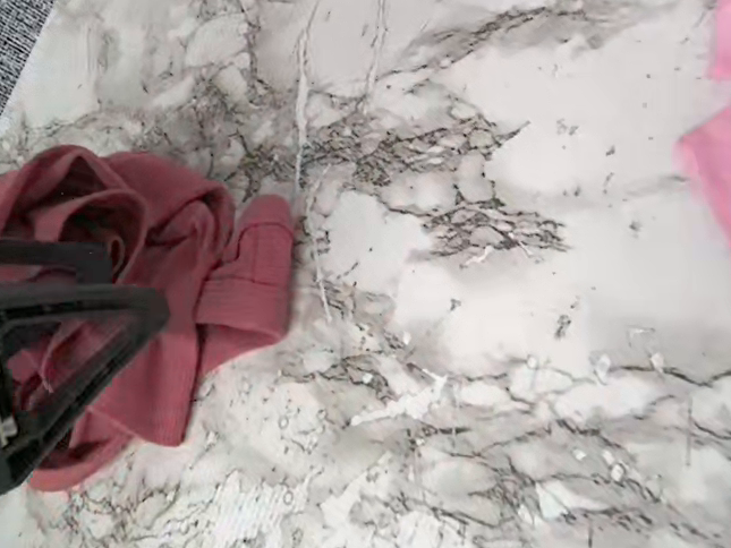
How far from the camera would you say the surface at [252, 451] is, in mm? Roughly 353 millimeters.
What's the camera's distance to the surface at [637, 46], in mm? About 288 millimeters.
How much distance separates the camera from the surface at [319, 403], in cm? 33.6 centimeters or so.
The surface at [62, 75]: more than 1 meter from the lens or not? no
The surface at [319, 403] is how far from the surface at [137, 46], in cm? 32.3 centimeters
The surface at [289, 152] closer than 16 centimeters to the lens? no
